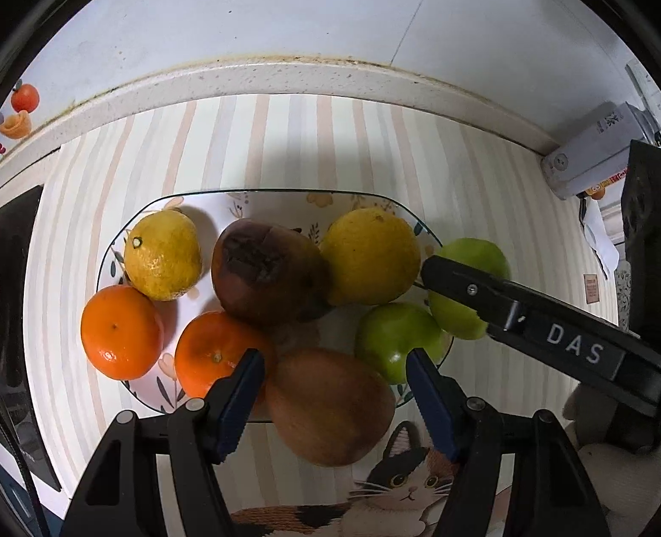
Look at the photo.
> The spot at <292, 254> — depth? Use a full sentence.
Looking through the camera, the spot at <292, 254> is about 128 mm away.
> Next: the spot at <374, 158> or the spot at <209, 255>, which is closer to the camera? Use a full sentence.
Of the spot at <374, 158> and the spot at <209, 255>, the one in front from the camera's view is the spot at <209, 255>.
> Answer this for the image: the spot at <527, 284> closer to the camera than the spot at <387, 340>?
no
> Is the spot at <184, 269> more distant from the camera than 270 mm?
no
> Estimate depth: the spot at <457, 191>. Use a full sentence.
The scene depth at the spot at <457, 191> is 241 mm.
